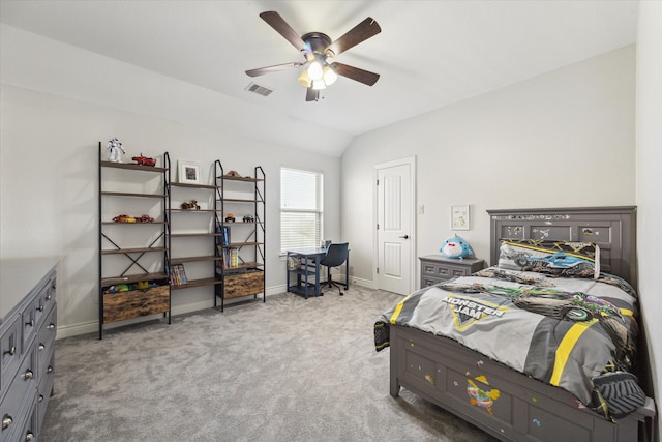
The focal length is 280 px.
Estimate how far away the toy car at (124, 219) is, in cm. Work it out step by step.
Edges: (112, 218), (136, 219)
Physical size ≈ 27.3 cm
Size in the image = √((136 − 112)² + (219 − 218)²) = 24 px
Depth = focal length × physical size / size in the image = 280 × 27.3 / 24 = 318.5 cm
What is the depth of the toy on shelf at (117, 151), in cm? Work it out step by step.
Edges: (115, 137), (115, 162)
Physical size ≈ 27.7 cm
Size in the image = 162 − 137 = 25 px
Depth = focal length × physical size / size in the image = 280 × 27.7 / 25 = 310.2 cm
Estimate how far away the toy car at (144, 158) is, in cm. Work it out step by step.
Edges: (133, 156), (155, 165)
Physical size ≈ 27.6 cm
Size in the image = √((155 − 133)² + (165 − 156)²) = 24 px
Depth = focal length × physical size / size in the image = 280 × 27.6 / 24 = 322.0 cm
